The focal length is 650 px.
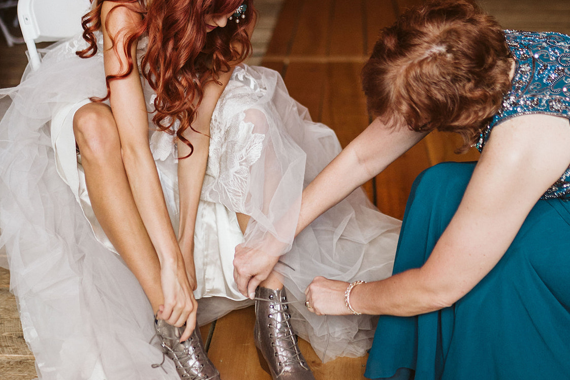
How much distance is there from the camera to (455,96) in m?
1.08

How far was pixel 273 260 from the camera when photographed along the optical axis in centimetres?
148

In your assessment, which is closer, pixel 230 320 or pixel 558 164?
pixel 558 164

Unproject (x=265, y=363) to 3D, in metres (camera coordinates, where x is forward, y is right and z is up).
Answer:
(1.53, -0.05, -0.41)

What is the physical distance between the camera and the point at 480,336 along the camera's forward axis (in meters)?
1.27

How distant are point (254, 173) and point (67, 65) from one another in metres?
0.56

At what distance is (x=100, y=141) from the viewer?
1384 millimetres

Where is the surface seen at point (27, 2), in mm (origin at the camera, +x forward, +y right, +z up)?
(1800, -702, 513)

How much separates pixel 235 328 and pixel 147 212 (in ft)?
1.44

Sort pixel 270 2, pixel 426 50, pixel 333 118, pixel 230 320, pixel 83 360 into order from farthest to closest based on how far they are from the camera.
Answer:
pixel 270 2, pixel 333 118, pixel 230 320, pixel 83 360, pixel 426 50

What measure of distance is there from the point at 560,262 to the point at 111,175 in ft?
3.04

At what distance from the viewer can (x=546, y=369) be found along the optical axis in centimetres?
125

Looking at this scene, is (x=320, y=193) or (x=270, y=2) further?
(x=270, y=2)

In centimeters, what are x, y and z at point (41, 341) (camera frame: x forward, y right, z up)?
(147, -54, -33)

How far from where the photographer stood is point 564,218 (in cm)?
123

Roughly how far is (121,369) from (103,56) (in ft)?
2.34

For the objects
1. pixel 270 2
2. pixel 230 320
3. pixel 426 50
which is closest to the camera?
pixel 426 50

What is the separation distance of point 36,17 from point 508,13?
3504mm

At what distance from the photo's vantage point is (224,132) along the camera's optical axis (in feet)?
5.30

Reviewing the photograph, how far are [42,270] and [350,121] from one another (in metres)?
1.70

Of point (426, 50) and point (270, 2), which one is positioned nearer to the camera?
point (426, 50)

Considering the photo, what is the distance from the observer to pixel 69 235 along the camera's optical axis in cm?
152

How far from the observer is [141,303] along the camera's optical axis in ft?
5.05
